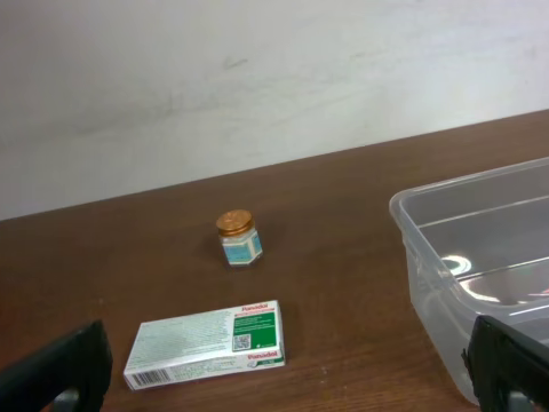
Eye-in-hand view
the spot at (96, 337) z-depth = 9 cm
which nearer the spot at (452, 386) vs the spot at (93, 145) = the spot at (452, 386)
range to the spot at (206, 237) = 48 cm
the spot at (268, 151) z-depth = 63 cm
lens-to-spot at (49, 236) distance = 58 cm
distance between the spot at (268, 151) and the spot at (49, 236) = 36 cm
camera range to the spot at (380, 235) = 41 cm
